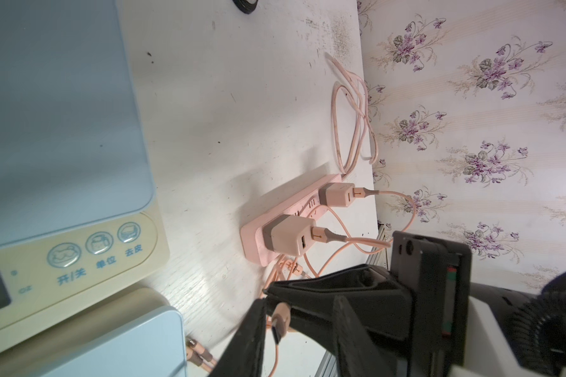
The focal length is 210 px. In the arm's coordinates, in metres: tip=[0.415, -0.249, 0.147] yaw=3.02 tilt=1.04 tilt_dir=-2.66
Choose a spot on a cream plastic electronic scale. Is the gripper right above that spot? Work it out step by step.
Cream plastic electronic scale: at (76, 148)
Spot straight below the gripper: (163, 257)
Error right in the picture ≈ -0.057 m
Error up in the picture ≈ 0.071 m
Picture right, in the arm's axes = (cos(yaw), sin(yaw)) = (cos(3.02), sin(3.02)) = (-0.993, 0.121)
Picture up, in the arm's axes = (-sin(yaw), cos(yaw)) = (-0.121, -0.993)
Move = error right * picture right + error up * picture up = -0.057 * (-0.993, 0.121) + 0.071 * (-0.121, -0.993) = (0.048, -0.077) m
Goal = tip + move = (0.415, -0.249) + (0.048, -0.077) = (0.463, -0.326) m
Length of the move = sqrt(0.048^2 + (-0.077)^2) = 0.091 m
Lined up (within 0.02 m)? 0.091 >= 0.02, so no
